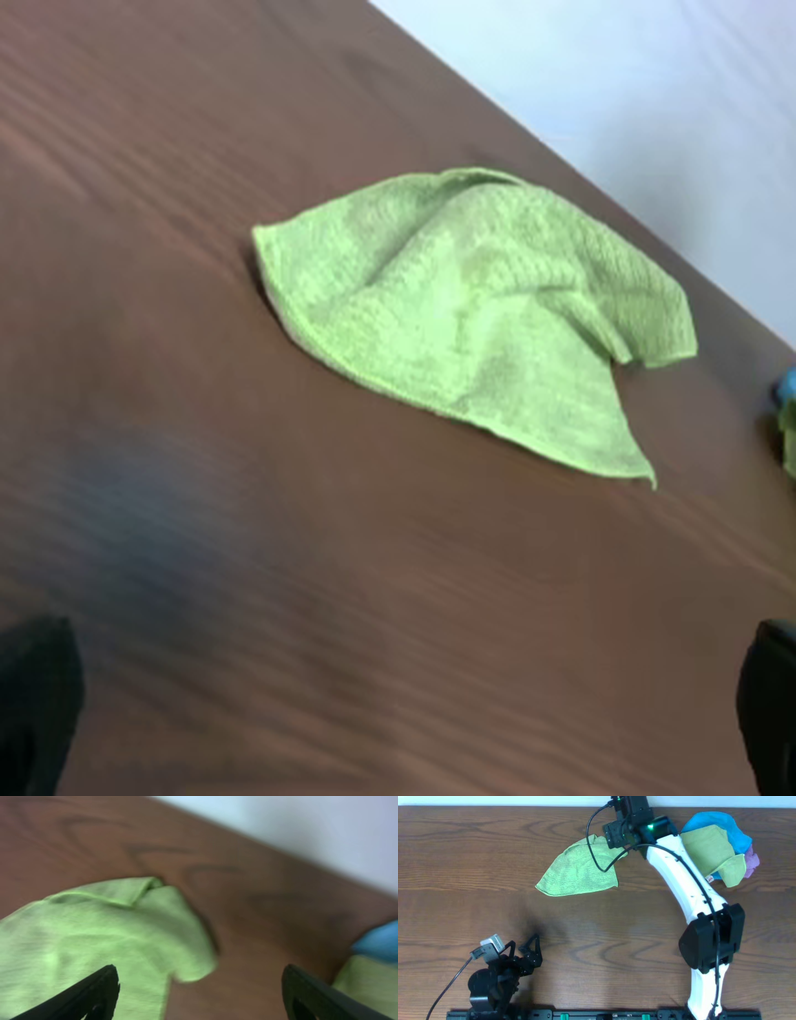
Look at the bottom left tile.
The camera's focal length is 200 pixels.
what is distance of the lime-green cloth located at (81,939) to the camera

10.6 inches

In this wrist-cam shot, is the lime-green cloth located at (81,939) on the left or the right side of the fingers?

left

